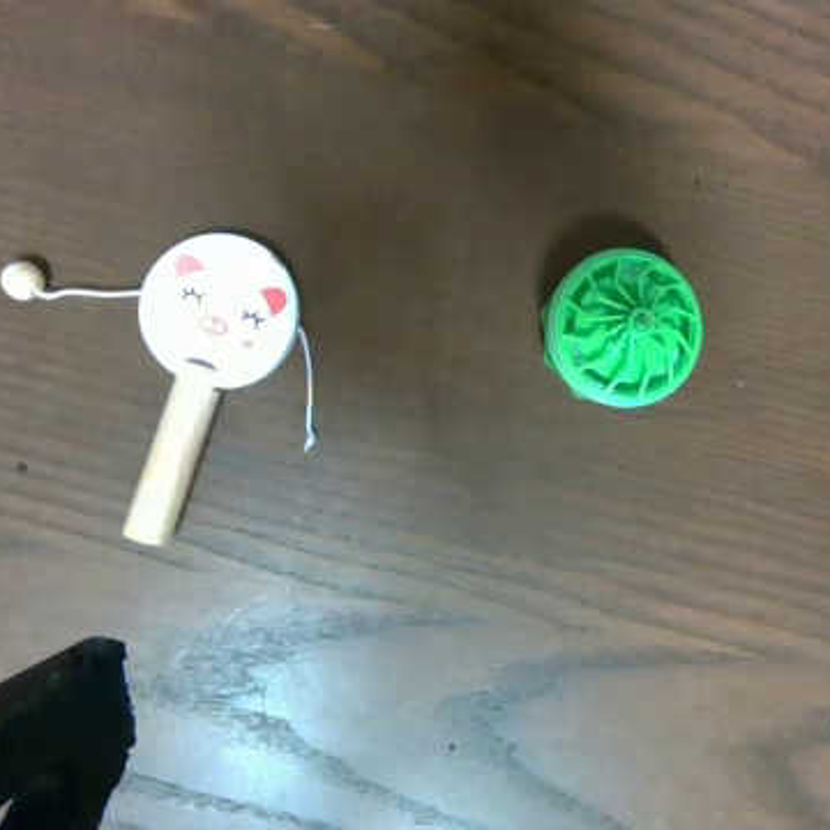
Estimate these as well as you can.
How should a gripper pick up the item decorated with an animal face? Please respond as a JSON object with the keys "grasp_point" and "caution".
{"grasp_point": "the straight wooden handle", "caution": "Lift gently and keep the loose strings clear of the gripper fingers."}
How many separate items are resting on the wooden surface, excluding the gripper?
Two
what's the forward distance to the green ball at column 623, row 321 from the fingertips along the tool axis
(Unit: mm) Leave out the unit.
157
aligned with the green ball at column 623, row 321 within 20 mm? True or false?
False.
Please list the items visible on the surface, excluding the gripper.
A pig-faced rattle drum and a round green finned object
